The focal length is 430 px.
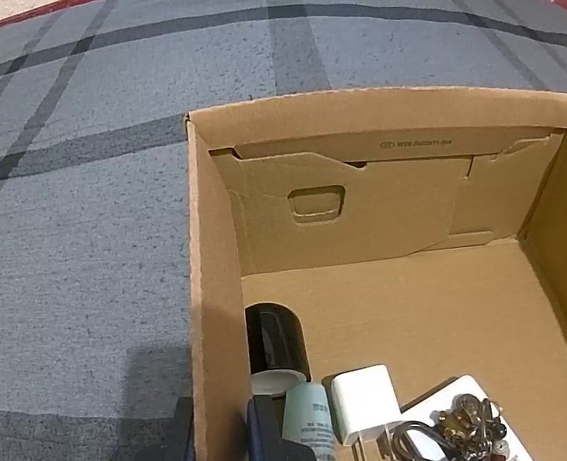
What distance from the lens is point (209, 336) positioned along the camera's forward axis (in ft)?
0.39

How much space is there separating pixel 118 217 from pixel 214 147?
0.15 meters

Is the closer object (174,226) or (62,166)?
(174,226)

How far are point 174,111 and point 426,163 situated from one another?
275 mm

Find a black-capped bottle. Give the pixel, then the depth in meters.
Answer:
(276,341), 0.196 meters

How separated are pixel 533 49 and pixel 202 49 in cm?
49.3

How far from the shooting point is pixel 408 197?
9.17 inches

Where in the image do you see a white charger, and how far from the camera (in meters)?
(367,401), 0.180 meters

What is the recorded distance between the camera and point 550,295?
9.47 inches

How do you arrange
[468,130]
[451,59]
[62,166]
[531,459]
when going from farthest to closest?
[451,59] > [62,166] > [468,130] > [531,459]

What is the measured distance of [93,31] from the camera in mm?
600

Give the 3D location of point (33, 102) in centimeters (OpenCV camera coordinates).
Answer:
(-30.6, -17.6, 46.4)

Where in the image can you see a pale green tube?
(311, 425)

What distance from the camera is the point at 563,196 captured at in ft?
0.74

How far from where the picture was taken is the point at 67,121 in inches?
16.61

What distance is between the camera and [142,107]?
0.42m

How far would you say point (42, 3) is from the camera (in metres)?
1.02

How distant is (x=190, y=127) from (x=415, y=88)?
0.10 m

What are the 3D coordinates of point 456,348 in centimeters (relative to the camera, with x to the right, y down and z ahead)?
(9.8, 6.1, 22.0)

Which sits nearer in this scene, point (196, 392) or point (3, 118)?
point (196, 392)
